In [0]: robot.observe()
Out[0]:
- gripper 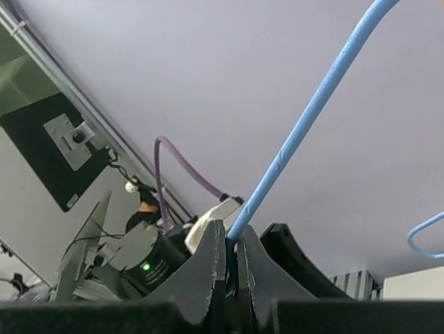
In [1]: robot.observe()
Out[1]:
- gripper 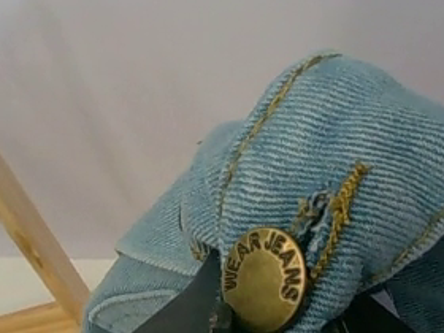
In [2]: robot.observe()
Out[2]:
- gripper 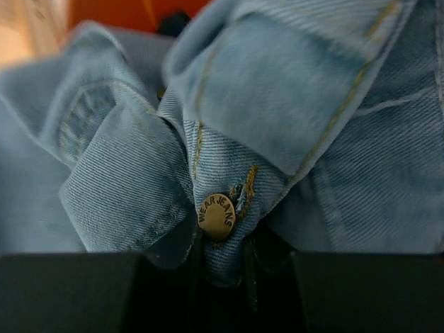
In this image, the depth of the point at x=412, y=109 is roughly 0.108 m.
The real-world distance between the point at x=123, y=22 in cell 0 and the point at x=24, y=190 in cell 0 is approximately 1.716 m.
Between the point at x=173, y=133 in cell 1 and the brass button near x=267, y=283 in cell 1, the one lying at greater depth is the point at x=173, y=133 in cell 1.
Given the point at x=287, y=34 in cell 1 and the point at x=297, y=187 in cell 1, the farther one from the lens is the point at x=287, y=34 in cell 1.
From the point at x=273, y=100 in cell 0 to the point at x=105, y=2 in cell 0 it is 0.341 m.
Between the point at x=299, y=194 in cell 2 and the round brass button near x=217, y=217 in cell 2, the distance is 0.038 m.
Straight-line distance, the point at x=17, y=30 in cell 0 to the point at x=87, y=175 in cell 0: 0.311 m.
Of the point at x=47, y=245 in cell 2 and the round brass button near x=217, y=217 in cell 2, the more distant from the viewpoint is the point at x=47, y=245 in cell 2.
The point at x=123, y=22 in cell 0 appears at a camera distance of 0.704 m.
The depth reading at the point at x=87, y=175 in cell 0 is 0.855 m.
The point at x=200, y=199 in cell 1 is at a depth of 0.117 m.
